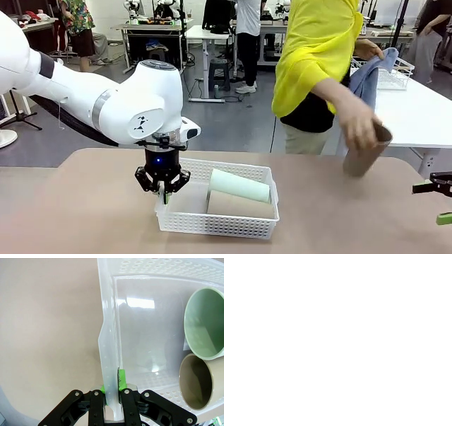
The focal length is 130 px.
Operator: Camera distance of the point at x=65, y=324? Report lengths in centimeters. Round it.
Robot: 21 cm
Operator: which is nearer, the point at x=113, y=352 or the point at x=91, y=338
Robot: The point at x=113, y=352
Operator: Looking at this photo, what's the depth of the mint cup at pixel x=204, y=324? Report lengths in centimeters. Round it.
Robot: 18 cm
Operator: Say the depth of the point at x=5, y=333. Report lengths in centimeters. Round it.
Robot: 23 cm
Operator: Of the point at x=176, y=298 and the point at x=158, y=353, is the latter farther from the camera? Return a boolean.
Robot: True
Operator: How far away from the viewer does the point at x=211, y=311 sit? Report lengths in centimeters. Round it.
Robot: 16 cm
